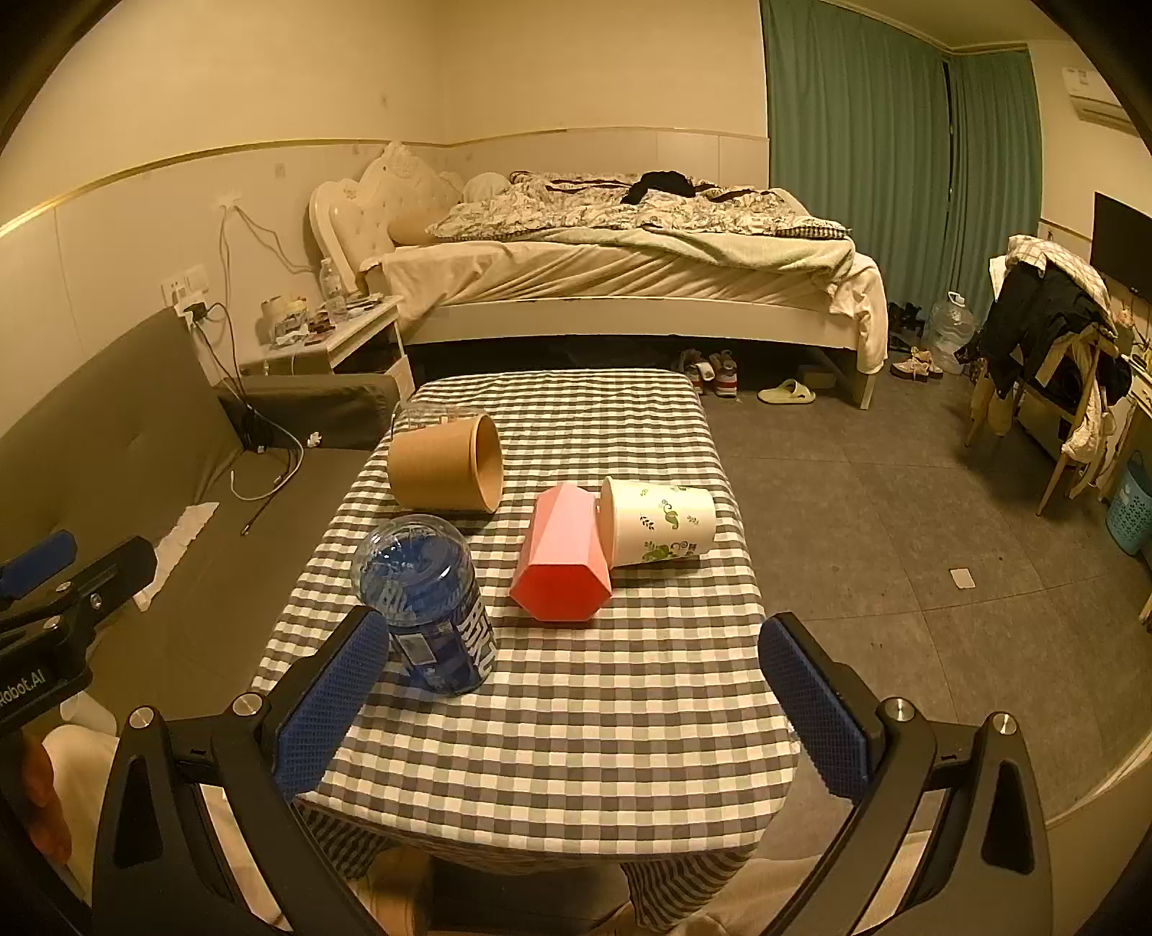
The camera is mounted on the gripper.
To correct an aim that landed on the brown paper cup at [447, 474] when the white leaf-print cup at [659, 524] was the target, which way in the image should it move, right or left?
right
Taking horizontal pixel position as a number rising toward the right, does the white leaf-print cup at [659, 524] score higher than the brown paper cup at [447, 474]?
yes
